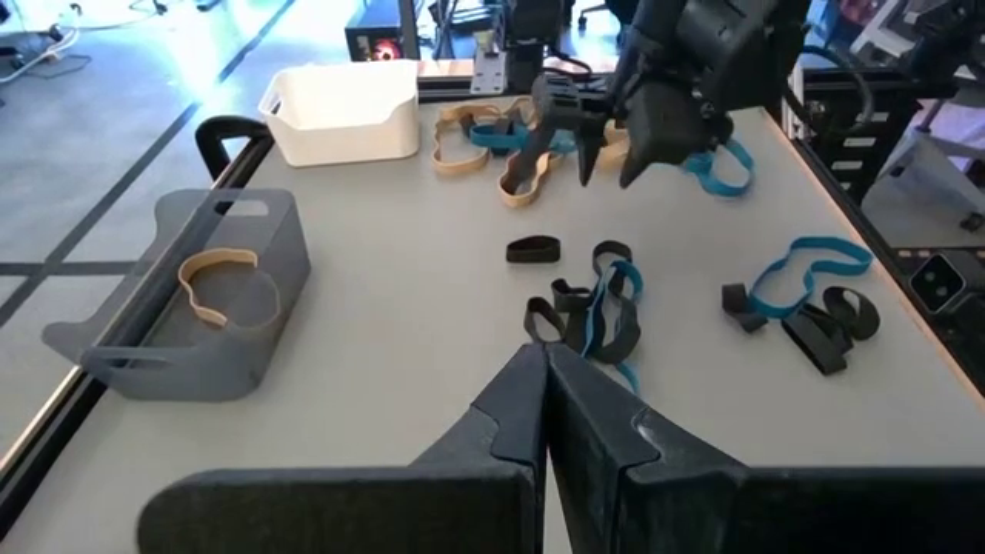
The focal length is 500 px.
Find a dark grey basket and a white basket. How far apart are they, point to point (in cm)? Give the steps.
Dark grey basket: at (196, 362), depth ~ 36.5 cm
White basket: at (336, 108), depth ~ 73.9 cm
Difference across the image ~ 31.8 cm
Depth difference = 73.9 - 36.5 = 37.4 cm
Distance = sqrt(difference across the image**2 + depth difference**2) = sqrt(31.8**2 + 37.4**2) = 49.1 cm
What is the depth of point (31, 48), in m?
3.263
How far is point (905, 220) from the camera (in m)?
1.577
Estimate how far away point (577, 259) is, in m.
0.507
